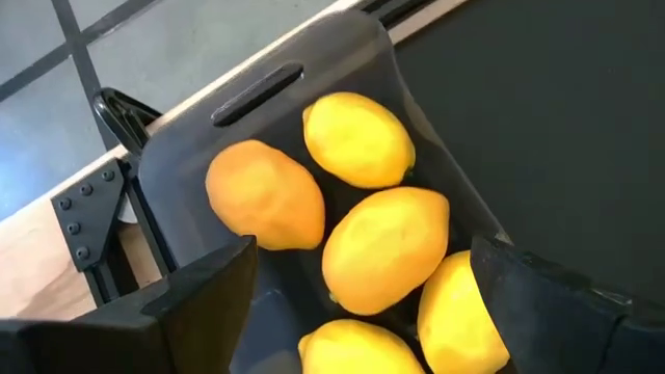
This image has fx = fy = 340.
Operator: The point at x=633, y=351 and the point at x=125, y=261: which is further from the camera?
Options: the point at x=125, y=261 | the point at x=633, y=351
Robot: the point at x=125, y=261
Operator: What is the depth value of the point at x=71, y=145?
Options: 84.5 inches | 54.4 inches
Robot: 54.4 inches
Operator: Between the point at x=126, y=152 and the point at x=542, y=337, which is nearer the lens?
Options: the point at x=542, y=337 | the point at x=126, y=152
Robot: the point at x=542, y=337
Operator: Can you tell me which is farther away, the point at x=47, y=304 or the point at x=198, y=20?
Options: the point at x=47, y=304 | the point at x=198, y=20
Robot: the point at x=198, y=20
